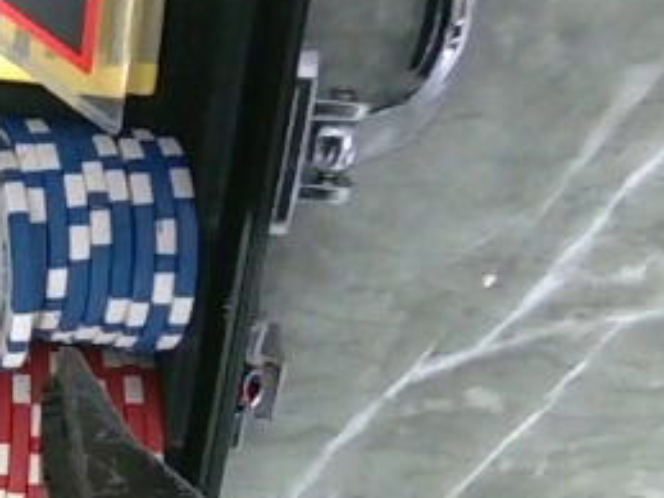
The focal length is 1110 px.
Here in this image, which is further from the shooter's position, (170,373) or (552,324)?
(552,324)

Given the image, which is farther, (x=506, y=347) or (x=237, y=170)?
(x=506, y=347)

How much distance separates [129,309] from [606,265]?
0.11 metres

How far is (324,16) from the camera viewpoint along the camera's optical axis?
21.5 centimetres

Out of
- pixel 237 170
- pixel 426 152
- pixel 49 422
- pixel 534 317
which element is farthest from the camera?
pixel 534 317

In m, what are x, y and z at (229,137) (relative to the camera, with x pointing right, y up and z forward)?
(-0.017, 0.018, 0.178)

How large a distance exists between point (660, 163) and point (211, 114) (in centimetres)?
10.4

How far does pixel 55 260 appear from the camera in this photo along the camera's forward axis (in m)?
0.18

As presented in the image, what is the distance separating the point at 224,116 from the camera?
0.578 feet

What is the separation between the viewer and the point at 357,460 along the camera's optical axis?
26.1cm

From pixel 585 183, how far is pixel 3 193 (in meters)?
0.12

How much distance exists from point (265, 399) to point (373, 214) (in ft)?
0.16

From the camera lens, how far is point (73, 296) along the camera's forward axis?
0.18 meters

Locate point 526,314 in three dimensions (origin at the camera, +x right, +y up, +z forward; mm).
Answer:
(39, -14, 251)

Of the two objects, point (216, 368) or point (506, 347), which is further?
point (506, 347)

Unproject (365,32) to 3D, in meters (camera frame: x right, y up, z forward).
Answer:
(0.005, 0.041, 0.217)

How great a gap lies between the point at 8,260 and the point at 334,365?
92 mm

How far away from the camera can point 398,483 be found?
0.27 metres

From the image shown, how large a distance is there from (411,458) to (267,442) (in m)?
0.03

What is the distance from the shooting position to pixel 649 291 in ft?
0.83

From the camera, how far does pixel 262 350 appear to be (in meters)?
0.21

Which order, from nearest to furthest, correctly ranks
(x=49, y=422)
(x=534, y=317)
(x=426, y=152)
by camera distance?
(x=49, y=422)
(x=426, y=152)
(x=534, y=317)

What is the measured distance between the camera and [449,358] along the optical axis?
0.25m
